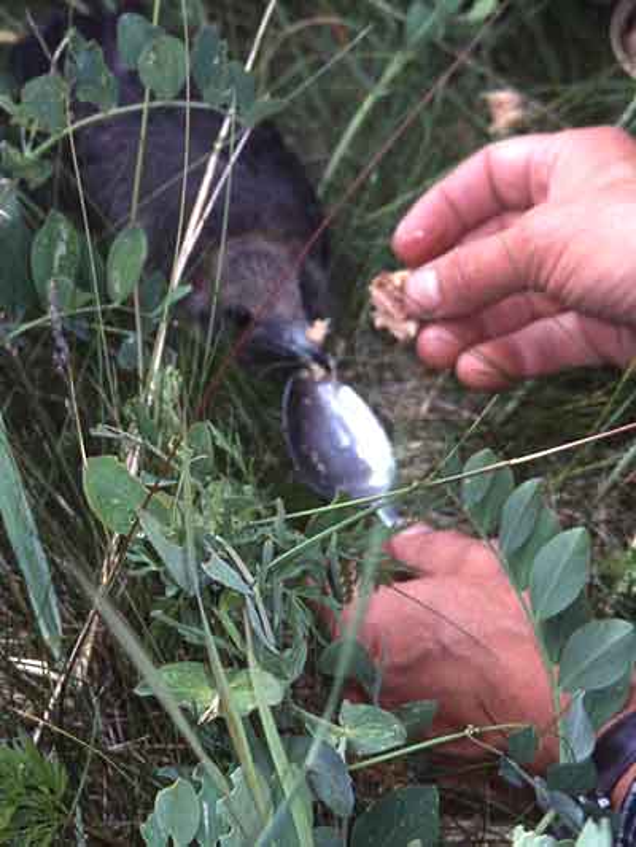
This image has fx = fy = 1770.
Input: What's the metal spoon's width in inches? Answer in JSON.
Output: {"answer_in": 1.6}
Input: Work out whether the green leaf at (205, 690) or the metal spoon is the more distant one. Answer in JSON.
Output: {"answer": "metal spoon"}
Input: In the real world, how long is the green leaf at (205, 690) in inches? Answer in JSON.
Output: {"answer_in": 1.8}
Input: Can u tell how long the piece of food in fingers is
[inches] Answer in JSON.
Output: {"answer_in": 1.3}
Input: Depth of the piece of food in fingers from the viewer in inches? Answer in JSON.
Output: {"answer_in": 31.5}
